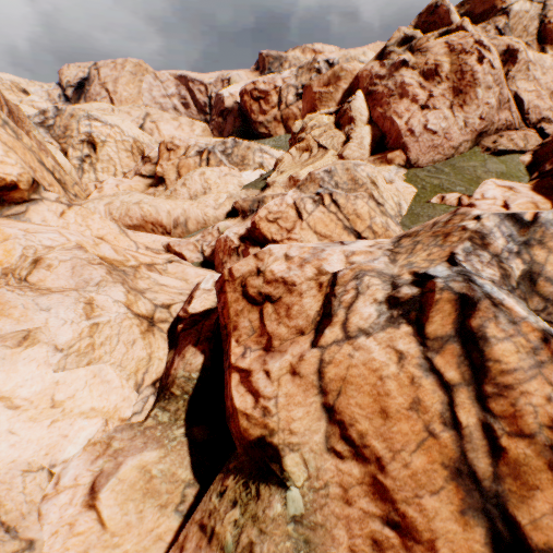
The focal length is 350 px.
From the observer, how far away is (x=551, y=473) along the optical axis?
486 centimetres

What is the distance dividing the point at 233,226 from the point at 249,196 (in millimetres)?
2909

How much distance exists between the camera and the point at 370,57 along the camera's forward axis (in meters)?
72.3

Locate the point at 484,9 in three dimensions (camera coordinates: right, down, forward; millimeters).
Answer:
(11899, -15199, 19711)

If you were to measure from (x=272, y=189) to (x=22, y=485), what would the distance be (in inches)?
590

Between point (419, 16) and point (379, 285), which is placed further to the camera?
point (419, 16)

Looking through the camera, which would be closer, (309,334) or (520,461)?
(520,461)

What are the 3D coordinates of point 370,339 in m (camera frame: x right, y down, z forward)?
(1.79, 1.21, 6.53)

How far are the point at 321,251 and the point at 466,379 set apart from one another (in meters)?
4.25

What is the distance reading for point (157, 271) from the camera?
14.4 m

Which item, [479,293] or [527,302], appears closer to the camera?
[479,293]

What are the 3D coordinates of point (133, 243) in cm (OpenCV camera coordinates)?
(-652, -148, 1640)

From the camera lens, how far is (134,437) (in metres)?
8.74

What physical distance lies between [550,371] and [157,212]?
1653cm

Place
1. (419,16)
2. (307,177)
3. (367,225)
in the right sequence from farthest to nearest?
(419,16) > (307,177) > (367,225)

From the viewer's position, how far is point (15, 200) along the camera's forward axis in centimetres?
1438

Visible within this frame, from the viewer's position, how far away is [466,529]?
522cm

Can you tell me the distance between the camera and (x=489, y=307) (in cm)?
568

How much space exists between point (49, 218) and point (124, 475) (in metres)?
11.3

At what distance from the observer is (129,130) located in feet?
166

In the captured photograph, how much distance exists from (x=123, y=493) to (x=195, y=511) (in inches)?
66.2

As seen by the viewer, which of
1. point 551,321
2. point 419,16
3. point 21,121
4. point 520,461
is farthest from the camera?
point 21,121

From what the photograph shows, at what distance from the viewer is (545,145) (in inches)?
614
